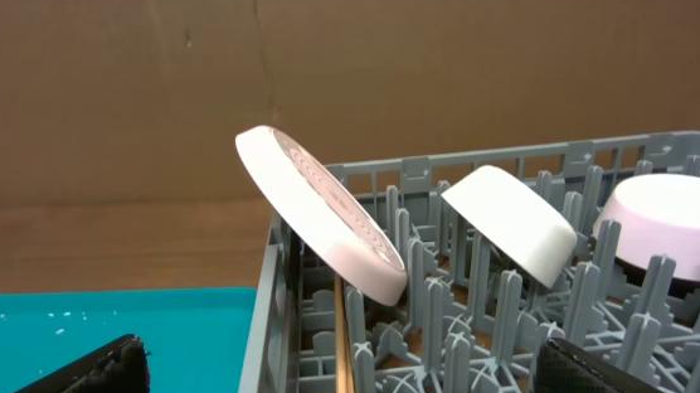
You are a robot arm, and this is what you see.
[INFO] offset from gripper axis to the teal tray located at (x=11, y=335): left 317 millimeters, down 201 millimeters
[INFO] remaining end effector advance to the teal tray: 228 millimeters
